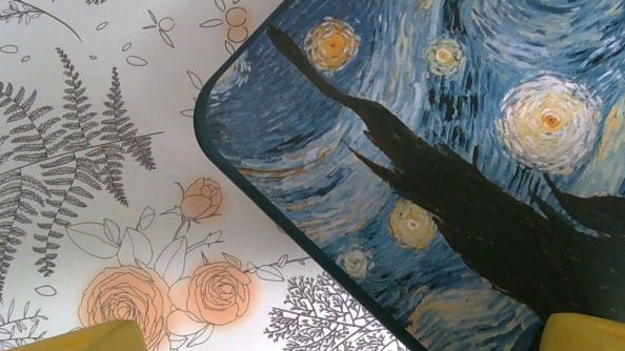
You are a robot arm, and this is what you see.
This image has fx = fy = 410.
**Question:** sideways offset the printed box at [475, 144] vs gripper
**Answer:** Right by 0.031 metres.

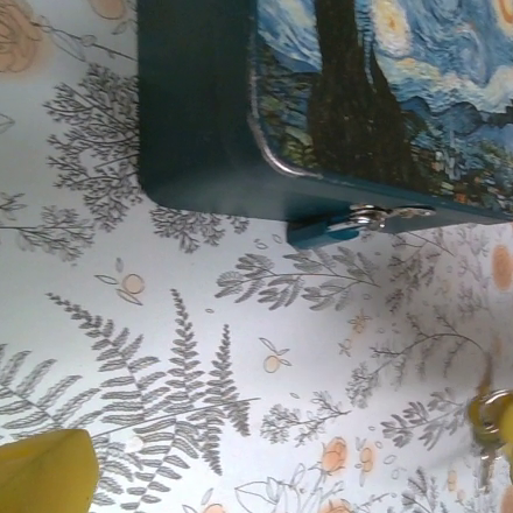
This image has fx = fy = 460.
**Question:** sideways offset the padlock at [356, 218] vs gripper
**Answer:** Right by 0.017 metres.

